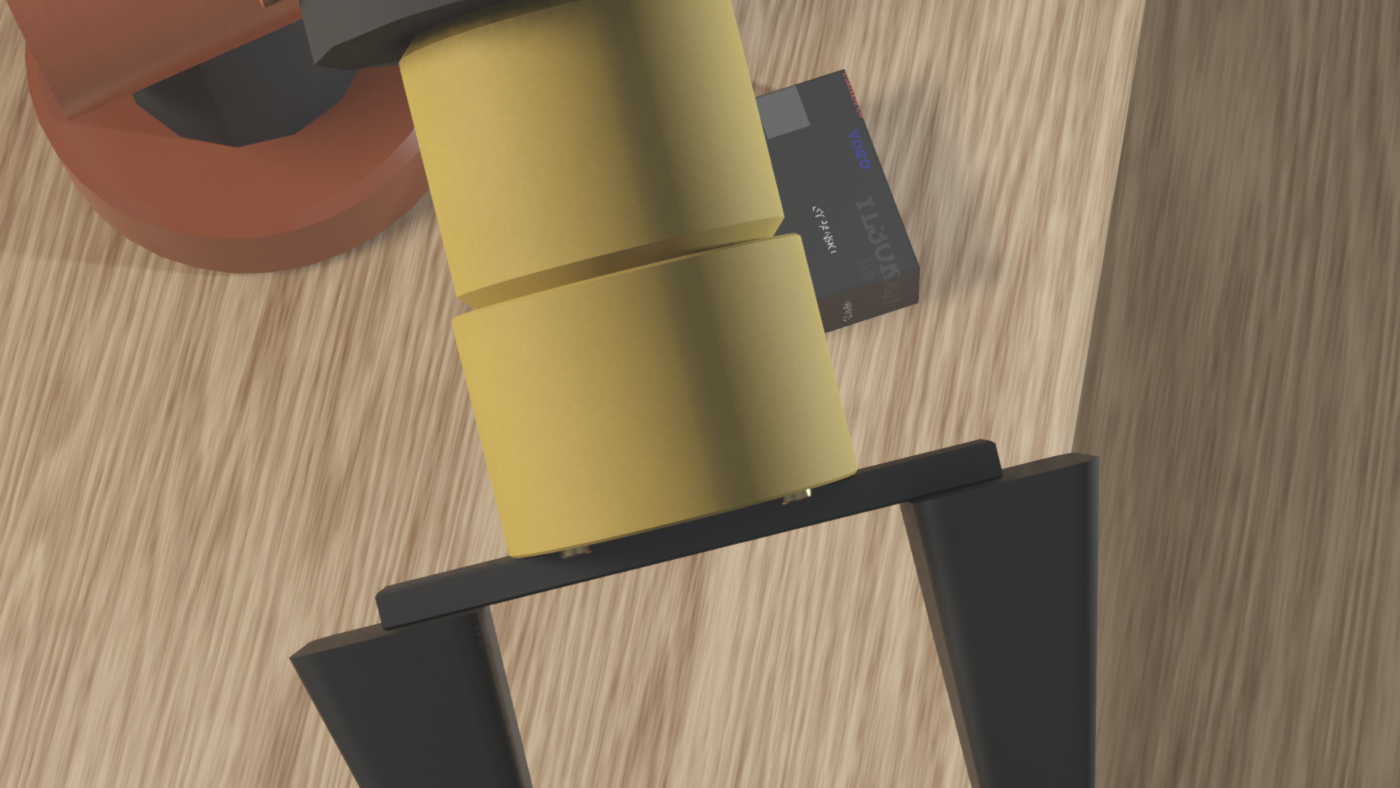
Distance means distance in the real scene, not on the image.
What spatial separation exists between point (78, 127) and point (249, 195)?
0.184ft

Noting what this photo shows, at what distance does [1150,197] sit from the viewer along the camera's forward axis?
1.829 meters

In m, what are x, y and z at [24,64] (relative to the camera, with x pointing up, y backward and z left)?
(0.101, -0.998, 0.207)

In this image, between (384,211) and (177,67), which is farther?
(384,211)

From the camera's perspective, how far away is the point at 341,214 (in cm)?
94.4

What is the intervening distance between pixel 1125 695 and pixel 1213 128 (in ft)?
1.100

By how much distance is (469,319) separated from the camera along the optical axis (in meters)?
0.491

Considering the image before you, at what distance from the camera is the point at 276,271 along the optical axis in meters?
0.966

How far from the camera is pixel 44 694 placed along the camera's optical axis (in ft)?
3.052

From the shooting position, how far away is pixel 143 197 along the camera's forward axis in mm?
943

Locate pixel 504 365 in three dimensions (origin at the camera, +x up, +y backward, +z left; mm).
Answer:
(4, -486, 29)

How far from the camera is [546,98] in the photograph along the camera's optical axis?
1.570ft

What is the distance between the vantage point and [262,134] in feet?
3.092

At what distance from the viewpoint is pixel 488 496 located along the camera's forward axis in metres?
0.944

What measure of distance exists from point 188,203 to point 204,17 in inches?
4.26

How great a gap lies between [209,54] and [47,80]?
0.159 ft

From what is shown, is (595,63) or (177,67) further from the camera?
(177,67)

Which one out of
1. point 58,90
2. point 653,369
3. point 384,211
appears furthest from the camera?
point 384,211

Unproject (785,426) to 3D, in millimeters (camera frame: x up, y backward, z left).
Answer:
(-5, -483, -13)

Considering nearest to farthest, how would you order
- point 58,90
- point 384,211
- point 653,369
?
point 653,369, point 58,90, point 384,211

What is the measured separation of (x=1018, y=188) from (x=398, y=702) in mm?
513
